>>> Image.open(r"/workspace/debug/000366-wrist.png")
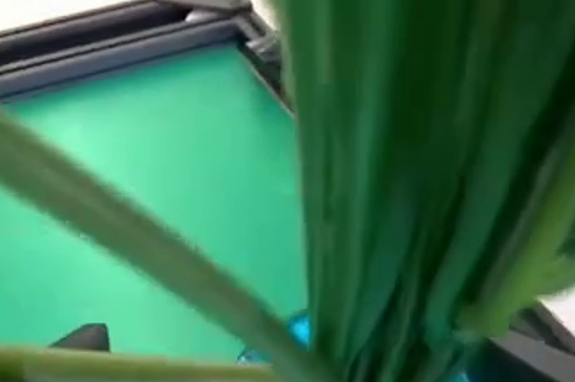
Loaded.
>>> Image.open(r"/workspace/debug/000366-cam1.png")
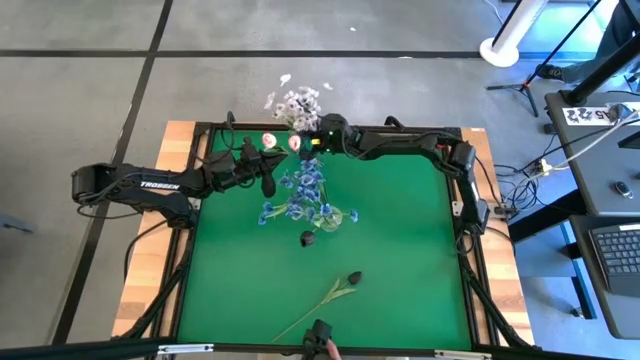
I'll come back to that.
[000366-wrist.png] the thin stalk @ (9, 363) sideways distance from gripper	left 0.040 m
